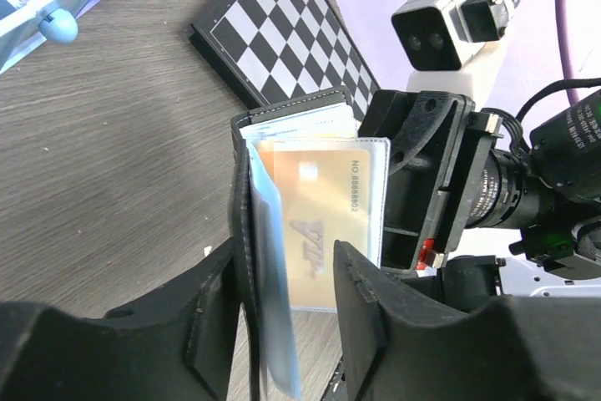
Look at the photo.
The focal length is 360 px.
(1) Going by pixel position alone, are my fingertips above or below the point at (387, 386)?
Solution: above
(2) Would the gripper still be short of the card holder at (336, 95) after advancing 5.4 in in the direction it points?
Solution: no
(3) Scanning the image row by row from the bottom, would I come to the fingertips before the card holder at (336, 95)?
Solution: yes
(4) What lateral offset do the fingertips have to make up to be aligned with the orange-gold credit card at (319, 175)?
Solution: 0.6 in right
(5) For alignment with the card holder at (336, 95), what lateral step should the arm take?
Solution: 0.9 in right
